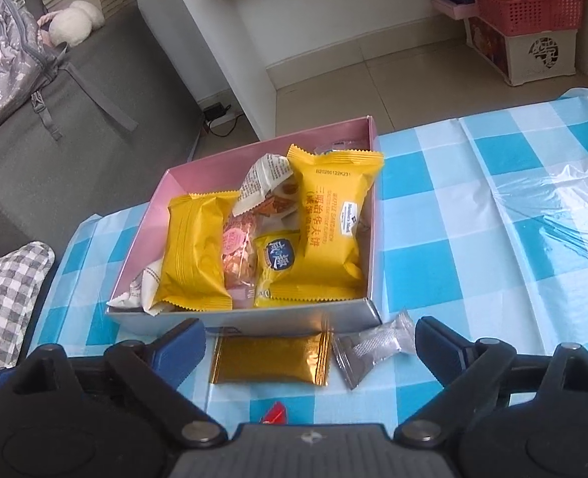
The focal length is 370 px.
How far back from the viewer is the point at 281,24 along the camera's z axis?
42.43 inches

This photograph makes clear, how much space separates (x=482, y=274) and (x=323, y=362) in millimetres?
133

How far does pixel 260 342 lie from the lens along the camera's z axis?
28.0 centimetres

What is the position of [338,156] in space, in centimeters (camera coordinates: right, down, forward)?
(3.3, -6.2, 27.5)

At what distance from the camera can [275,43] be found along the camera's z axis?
1130 millimetres

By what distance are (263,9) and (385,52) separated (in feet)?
1.439

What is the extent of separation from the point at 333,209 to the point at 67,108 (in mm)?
639

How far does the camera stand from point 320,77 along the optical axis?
3.916 feet

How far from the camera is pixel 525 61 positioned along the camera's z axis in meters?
0.772

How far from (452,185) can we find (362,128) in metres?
0.102

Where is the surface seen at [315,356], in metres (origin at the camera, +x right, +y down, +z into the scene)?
(0.015, 0.083, 0.253)

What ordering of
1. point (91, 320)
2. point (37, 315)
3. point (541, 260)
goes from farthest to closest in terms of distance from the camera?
1. point (37, 315)
2. point (91, 320)
3. point (541, 260)

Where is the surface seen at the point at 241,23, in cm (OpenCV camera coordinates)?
(-17.2, -67.2, 102.2)

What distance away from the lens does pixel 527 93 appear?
0.800m

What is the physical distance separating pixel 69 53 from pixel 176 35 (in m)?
0.482

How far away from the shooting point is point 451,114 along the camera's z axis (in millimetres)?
855

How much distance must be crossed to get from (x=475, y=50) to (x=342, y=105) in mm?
501

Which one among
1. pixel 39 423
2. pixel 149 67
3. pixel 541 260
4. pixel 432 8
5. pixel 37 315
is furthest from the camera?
pixel 432 8

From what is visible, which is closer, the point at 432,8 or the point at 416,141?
the point at 416,141

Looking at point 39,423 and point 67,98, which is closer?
point 39,423

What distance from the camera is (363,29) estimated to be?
1.102 m

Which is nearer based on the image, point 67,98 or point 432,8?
point 67,98

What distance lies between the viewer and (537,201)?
26.3 centimetres
